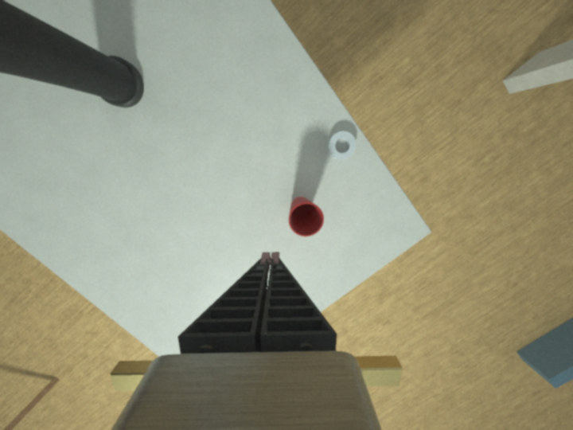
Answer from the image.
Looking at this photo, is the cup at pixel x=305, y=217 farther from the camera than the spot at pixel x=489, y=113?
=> nope
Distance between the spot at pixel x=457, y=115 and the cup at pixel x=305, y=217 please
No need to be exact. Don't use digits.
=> one hundred thirty-one centimetres
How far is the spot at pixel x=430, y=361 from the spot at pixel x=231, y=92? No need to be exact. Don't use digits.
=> two hundred nineteen centimetres
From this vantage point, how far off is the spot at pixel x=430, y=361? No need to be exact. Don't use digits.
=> one hundred seventy-seven centimetres
